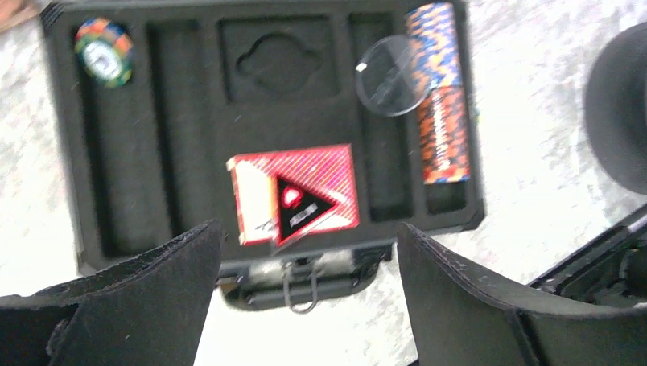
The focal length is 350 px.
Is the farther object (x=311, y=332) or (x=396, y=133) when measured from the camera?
(x=311, y=332)

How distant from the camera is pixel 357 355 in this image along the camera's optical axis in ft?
1.135

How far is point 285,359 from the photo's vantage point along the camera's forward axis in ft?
1.094

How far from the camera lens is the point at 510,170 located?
37.1cm

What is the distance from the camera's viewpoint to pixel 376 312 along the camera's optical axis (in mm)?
348

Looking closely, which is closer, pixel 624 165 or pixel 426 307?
pixel 426 307

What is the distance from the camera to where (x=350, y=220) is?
10.96 inches

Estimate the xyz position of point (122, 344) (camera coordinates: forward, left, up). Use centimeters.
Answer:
(7.4, 4.4, -3.5)

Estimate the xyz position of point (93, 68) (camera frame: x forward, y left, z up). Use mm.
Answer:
(264, 175, 87)

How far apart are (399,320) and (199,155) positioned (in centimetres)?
25.2

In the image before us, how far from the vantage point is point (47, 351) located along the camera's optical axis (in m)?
0.055

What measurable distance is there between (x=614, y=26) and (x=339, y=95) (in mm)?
349

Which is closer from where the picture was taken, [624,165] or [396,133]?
[396,133]

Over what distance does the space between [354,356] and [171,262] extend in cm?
30.1

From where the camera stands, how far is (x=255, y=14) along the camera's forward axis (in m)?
0.271

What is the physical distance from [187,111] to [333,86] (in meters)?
0.120

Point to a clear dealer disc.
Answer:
(391, 64)

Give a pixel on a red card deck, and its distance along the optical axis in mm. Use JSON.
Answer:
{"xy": [293, 193], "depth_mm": 261}

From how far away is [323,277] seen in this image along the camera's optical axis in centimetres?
32.2
